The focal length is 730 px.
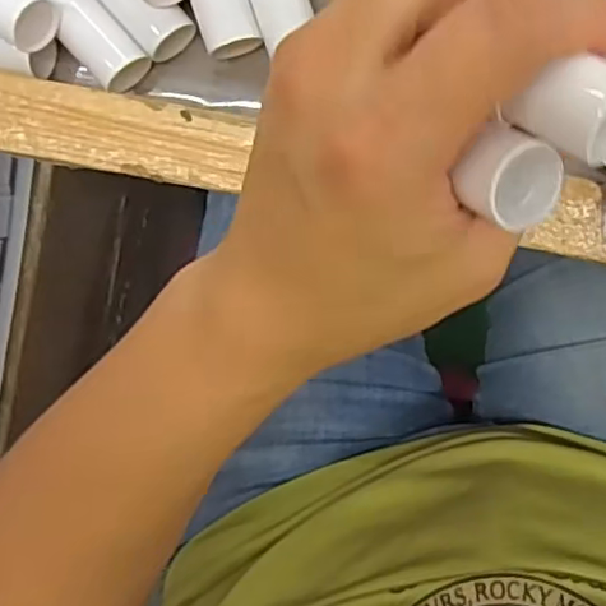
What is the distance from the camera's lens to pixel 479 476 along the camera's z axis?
34.7cm

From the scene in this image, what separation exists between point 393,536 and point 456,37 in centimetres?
26.2

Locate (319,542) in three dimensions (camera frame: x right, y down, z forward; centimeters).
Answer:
(1.0, 11.3, 36.9)

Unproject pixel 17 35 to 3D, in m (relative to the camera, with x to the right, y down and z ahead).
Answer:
(-0.097, -0.093, 0.255)

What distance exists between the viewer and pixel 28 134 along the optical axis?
271 mm

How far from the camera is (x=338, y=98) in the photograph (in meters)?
0.15

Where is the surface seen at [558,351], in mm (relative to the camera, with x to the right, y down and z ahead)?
(142, 26, 393)

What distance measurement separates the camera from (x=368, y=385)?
16.92 inches

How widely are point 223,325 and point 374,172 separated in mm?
71

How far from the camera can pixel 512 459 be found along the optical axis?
35.6 cm

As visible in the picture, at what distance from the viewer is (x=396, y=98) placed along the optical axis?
13.9 centimetres

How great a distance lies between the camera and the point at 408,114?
139 mm

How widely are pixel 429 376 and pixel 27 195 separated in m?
0.29

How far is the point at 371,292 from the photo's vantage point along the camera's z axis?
169 millimetres

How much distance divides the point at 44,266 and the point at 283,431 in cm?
21.9

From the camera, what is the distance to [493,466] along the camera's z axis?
35.2 cm

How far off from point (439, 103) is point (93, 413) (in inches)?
5.80
